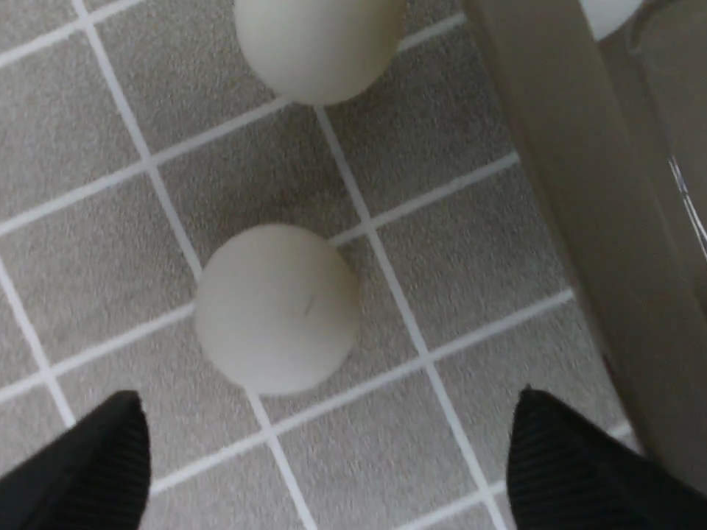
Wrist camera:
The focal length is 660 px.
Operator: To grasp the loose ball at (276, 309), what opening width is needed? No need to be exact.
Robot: 4 centimetres
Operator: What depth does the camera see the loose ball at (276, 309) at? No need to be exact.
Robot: 15 centimetres
